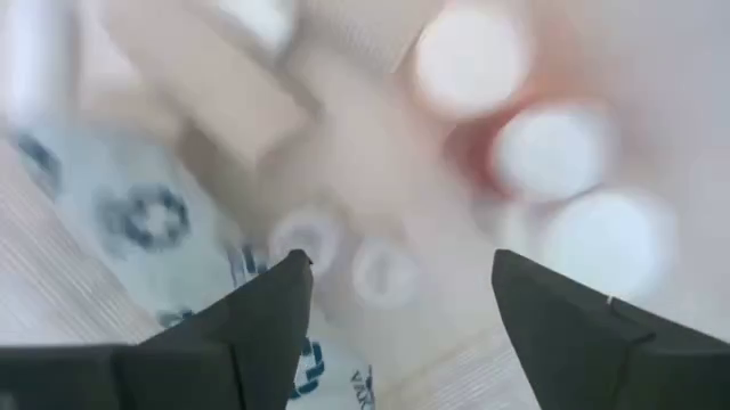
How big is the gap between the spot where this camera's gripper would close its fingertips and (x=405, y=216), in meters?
0.11

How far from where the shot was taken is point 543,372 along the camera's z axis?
0.258 ft

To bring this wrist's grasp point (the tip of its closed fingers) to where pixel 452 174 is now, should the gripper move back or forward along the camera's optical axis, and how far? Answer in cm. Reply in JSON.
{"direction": "forward", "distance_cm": 10.4}

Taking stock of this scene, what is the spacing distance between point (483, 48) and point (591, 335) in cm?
11.6

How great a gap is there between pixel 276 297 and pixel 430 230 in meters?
0.15

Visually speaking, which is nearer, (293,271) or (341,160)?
(293,271)

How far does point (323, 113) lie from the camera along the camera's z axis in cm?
21.2

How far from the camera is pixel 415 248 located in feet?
0.73

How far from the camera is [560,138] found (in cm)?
13.7

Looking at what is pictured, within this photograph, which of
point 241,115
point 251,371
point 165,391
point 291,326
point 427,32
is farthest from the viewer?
point 241,115

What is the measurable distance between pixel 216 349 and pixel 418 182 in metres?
0.17

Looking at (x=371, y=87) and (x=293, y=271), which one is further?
(x=371, y=87)

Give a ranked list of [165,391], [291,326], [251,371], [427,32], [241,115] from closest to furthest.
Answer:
[165,391]
[251,371]
[291,326]
[427,32]
[241,115]

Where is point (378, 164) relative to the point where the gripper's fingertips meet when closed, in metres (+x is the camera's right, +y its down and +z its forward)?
(-0.004, -0.042, 0.109)

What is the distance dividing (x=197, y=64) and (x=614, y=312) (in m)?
0.19

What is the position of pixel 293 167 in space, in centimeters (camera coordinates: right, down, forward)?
(-4.2, -2.1, 21.5)

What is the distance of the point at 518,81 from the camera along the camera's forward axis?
0.15 metres

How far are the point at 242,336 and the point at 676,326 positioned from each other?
0.242 feet

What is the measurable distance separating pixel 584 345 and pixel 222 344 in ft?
0.20

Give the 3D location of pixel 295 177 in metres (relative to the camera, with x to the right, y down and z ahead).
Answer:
(-0.041, -0.016, 0.216)

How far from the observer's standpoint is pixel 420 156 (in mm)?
216

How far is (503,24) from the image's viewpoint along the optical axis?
14.1 centimetres

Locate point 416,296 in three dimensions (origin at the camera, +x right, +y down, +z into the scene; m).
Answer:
(0.031, 0.056, 0.225)

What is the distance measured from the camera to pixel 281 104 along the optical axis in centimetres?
18.4

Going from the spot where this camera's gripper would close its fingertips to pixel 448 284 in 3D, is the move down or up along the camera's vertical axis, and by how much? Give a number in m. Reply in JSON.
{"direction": "down", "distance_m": 0.029}

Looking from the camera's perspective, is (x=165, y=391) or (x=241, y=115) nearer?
(x=165, y=391)

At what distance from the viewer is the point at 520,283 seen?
0.281 ft
